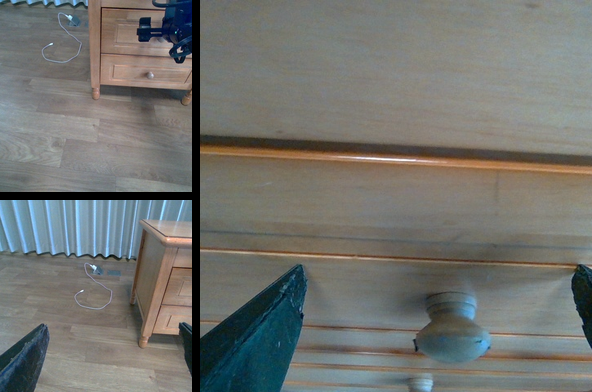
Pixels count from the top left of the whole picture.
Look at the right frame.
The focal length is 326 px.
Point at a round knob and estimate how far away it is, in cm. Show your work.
Location: (452, 331)
Endpoints: (452, 291), (452, 363)
Size in the image = 363 - 291 = 72 px
Real size: about 2.4 cm
Distance from the camera = focal length * real size / size in the image = 326 * 2.4 / 72 = 10.9 cm
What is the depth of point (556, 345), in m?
0.16
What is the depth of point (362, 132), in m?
0.07
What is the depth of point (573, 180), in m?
0.07
